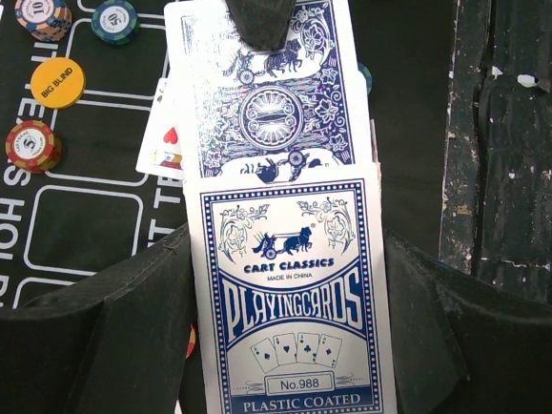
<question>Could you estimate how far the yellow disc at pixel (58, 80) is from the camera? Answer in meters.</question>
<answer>0.331 m</answer>
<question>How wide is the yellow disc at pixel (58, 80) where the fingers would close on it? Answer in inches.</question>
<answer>1.9 in</answer>
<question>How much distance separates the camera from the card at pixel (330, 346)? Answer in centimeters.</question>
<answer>3.1 cm</answer>
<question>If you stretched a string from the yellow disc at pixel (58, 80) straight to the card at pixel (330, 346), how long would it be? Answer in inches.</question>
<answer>15.1 in</answer>
